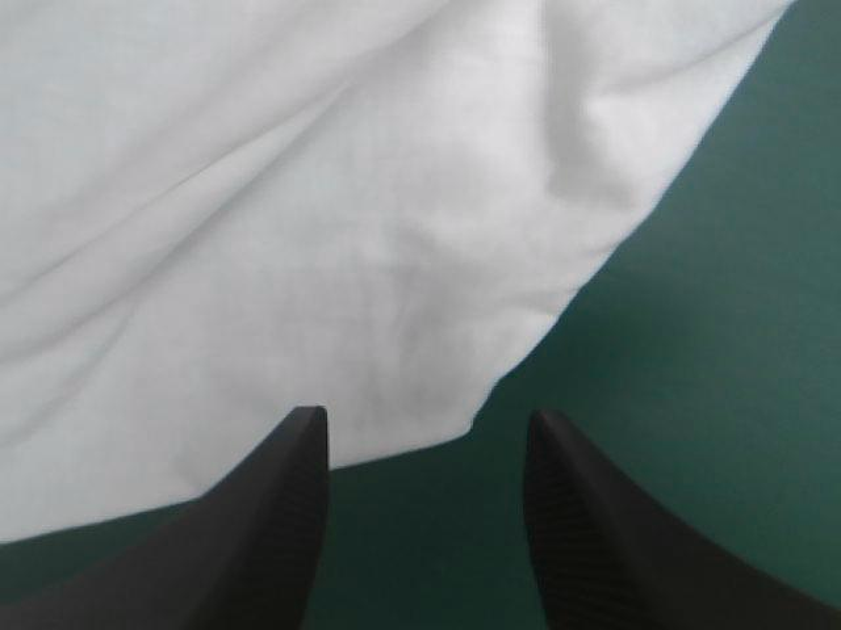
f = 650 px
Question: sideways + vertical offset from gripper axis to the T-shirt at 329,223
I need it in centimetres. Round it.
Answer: 2 cm left / 3 cm up

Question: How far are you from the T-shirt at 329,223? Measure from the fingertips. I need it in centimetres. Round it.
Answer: 7 cm

